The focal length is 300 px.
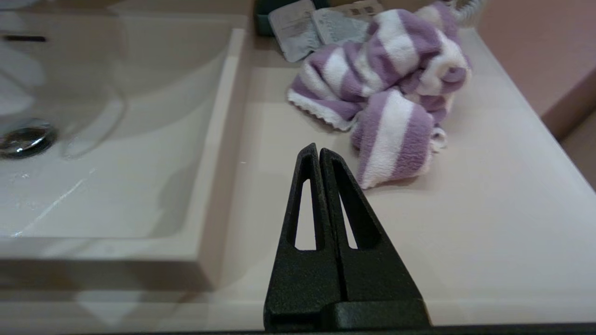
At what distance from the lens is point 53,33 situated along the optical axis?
1.278 ft

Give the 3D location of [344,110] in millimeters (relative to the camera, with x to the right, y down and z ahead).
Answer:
(48, -62, 318)

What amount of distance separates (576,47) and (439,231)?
52.7 centimetres

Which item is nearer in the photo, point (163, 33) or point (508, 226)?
point (508, 226)

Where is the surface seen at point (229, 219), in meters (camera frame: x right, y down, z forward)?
(-0.063, 0.046, 0.271)

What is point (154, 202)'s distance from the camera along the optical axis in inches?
12.01

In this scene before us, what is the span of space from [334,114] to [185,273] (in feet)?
0.68

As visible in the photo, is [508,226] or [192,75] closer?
[508,226]

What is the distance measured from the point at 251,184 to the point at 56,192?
232 mm

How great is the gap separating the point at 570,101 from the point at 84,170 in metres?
0.87

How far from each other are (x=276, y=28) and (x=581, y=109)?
0.67 metres

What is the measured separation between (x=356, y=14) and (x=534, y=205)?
12.58 inches

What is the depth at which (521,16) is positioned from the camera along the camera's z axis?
48.7 cm

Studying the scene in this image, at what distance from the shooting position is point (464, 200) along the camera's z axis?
29.0 cm

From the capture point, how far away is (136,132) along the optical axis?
383 millimetres

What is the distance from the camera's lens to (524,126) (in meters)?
0.35

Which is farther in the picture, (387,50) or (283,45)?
(283,45)

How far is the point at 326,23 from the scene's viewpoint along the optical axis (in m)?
0.41

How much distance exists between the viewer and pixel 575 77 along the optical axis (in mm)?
575

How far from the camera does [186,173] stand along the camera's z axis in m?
0.32

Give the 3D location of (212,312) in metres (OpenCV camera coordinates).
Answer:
(-0.066, 0.109, 0.225)
